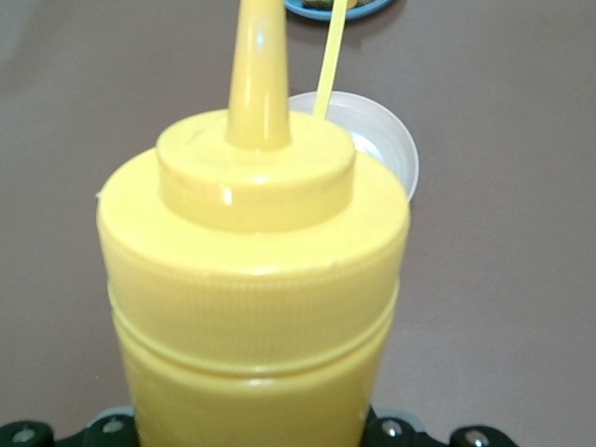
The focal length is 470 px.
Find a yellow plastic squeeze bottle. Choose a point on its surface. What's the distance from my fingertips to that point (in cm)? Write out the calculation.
Where the fingertips would meet: at (268, 386), depth ≈ 16.4 cm
Yellow plastic squeeze bottle: at (254, 236), depth ≈ 6.9 cm
Ahead = object depth - fingertip depth = 6.9 - 16.4 = -9.5 cm
Right of the fingertips ≈ 0.4 cm
Down from the fingertips ≈ -5.7 cm
Total distance = √(ahead² + right² + down²) = √((-9.5)² + 0.4² + (-5.7)²) = 11.1 cm
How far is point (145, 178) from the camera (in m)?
0.08
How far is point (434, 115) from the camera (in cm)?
53.6
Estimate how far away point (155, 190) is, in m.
0.08
